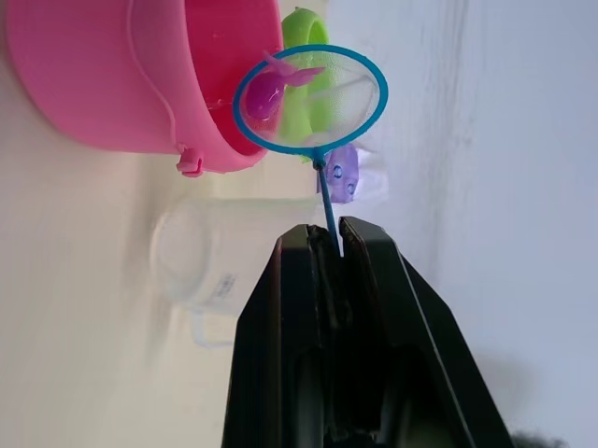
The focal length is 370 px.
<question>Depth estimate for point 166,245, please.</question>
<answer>Somewhere near 0.245 metres.</answer>
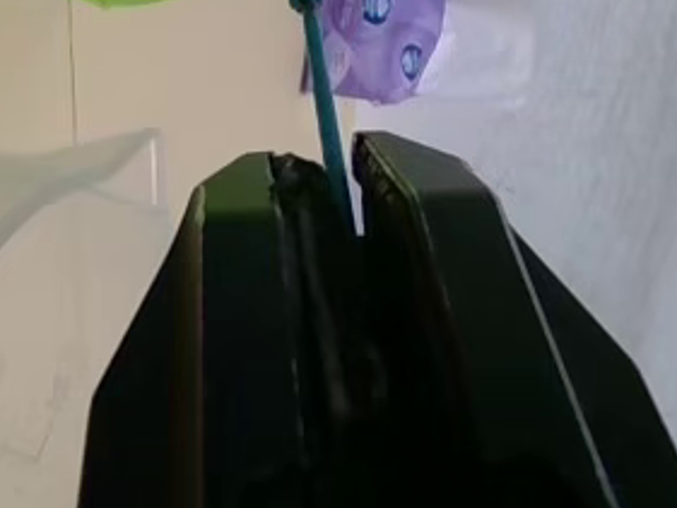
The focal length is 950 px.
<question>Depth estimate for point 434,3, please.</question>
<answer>Somewhere near 0.594 metres.</answer>
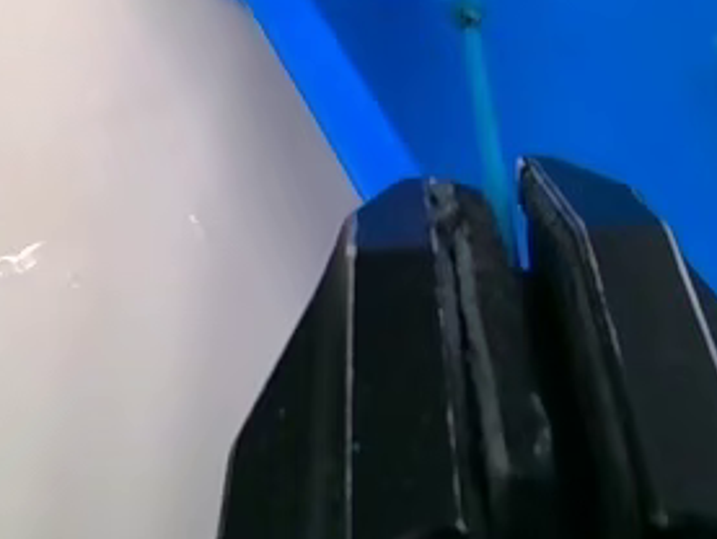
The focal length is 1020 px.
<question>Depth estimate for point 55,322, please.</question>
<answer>Somewhere near 0.244 metres.</answer>
